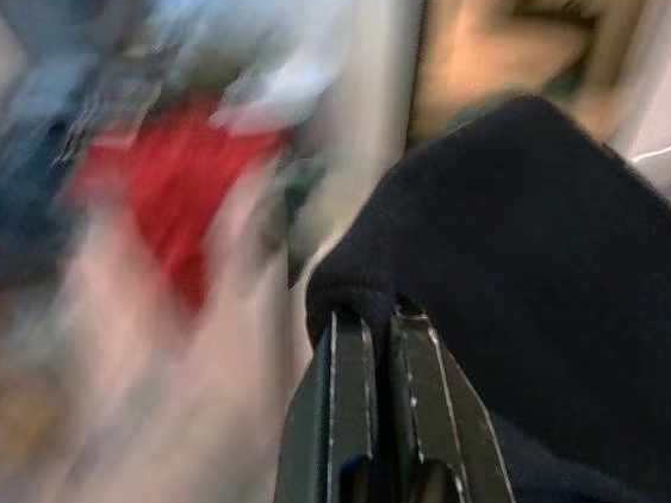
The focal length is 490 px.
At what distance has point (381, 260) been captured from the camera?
0.10 meters

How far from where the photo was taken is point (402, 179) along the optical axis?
11.6cm

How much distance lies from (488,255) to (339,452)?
7.1 centimetres

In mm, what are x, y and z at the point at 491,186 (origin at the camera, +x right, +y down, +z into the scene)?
(40, -17, 124)

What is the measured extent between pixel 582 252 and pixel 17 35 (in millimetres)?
980

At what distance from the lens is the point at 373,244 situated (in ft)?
0.32

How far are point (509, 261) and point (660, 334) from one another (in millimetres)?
46

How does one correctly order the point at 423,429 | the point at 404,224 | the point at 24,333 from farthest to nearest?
1. the point at 24,333
2. the point at 404,224
3. the point at 423,429

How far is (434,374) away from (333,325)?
0.02m

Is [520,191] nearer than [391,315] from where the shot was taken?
No

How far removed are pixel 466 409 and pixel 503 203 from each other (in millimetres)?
69

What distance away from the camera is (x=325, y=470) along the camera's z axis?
61 mm

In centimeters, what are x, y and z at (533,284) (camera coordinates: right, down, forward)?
(4.9, 0.8, 12.0)

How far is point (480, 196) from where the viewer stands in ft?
0.40

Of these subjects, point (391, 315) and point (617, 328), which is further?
point (617, 328)

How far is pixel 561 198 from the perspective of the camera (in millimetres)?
130

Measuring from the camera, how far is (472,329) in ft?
0.36

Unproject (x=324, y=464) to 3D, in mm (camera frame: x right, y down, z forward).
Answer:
(-1, 27, 62)

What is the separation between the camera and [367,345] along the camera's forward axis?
0.259 feet

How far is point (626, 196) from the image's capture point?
0.445 ft

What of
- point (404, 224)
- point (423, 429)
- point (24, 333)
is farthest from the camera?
point (24, 333)

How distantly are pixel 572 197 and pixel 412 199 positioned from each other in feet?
0.17

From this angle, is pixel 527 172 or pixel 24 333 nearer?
pixel 527 172
